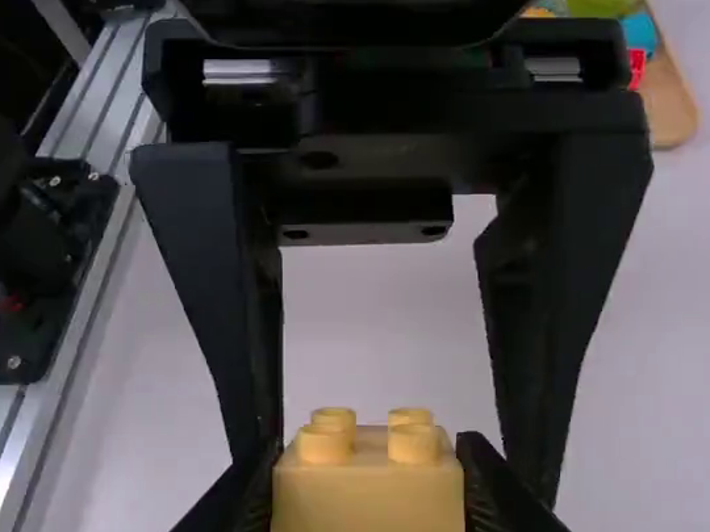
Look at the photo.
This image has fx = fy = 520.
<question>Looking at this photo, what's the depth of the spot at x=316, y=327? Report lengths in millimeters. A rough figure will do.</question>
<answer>400</answer>
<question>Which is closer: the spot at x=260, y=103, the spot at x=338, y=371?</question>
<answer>spot at x=260, y=103</answer>
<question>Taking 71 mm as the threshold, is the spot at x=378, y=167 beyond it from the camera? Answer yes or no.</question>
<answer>Yes.</answer>
